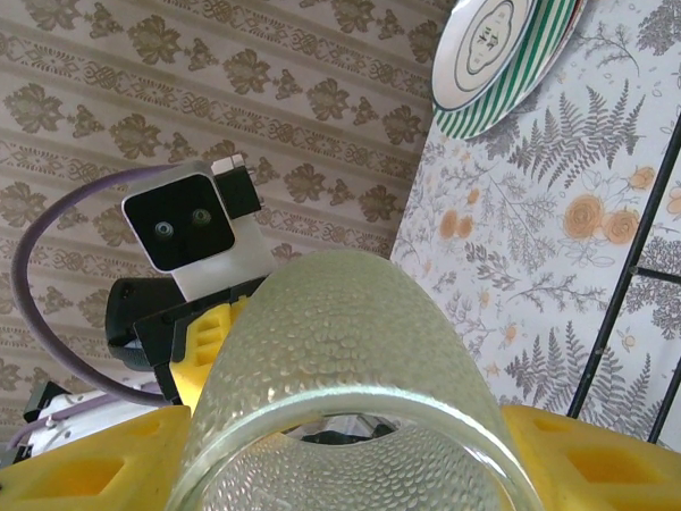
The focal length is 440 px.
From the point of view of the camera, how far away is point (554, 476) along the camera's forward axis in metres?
0.069

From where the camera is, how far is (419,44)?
74.3 centimetres

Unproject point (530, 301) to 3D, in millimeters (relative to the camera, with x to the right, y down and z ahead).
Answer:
(183, 44, 425)

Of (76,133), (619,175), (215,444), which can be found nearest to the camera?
(215,444)

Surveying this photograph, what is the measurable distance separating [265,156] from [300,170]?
63 millimetres

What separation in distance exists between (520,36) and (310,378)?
50.0 cm

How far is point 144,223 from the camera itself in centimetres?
20.0

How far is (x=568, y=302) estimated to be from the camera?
0.383 meters

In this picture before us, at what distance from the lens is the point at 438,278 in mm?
587

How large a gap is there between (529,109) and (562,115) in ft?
0.185

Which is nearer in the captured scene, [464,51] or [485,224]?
[485,224]

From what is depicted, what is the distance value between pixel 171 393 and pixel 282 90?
588mm

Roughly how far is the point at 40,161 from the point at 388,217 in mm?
557

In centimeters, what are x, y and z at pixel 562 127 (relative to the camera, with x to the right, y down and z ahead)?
(21.8, -12.5, 43.3)

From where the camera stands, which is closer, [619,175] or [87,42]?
[619,175]

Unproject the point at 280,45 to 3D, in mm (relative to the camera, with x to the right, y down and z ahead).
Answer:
(-93, -325, 689)

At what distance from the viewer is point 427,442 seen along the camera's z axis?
0.116m

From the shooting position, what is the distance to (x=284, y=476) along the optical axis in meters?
0.115

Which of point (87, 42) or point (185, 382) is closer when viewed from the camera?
point (185, 382)

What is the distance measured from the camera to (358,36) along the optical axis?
2.345 ft

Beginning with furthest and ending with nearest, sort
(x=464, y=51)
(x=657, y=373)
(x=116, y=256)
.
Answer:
(x=116, y=256)
(x=464, y=51)
(x=657, y=373)

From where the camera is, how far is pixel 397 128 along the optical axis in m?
0.771

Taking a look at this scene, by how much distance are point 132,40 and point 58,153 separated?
198 millimetres
